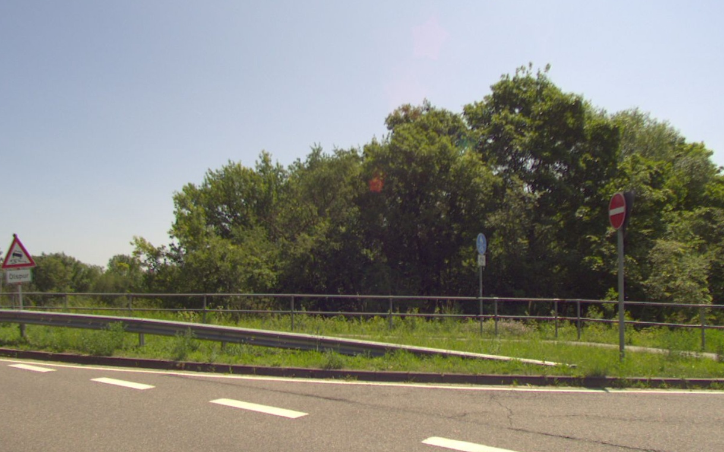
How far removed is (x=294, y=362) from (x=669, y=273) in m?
20.5

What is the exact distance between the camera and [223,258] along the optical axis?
28738 mm

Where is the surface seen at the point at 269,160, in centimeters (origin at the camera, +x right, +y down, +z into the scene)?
(-592, -406, 3802)

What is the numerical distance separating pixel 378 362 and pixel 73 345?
688 centimetres

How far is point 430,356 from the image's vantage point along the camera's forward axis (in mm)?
9989

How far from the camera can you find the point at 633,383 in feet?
28.2

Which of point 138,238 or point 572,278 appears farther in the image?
point 138,238

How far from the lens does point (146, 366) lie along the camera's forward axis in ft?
33.7

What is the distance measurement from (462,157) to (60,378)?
2106cm

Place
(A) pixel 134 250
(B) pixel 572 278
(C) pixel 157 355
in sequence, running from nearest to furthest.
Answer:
(C) pixel 157 355, (B) pixel 572 278, (A) pixel 134 250

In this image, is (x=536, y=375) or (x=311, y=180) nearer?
(x=536, y=375)

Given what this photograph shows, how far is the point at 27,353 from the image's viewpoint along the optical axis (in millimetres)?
12026

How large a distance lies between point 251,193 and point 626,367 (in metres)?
29.2

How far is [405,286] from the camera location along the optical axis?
2414cm

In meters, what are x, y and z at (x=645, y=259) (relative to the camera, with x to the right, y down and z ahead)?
(12.06, 1.42, 25.84)

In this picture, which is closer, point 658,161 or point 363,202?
point 363,202

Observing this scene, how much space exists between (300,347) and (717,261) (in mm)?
25458

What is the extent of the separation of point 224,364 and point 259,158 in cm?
2907

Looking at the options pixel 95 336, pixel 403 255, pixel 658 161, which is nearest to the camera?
pixel 95 336

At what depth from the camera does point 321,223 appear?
28.4 metres

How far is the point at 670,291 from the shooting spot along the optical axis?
2613 centimetres

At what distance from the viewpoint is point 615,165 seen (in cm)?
2886

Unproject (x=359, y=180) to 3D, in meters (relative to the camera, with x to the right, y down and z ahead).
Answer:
(-0.15, -2.01, 27.71)
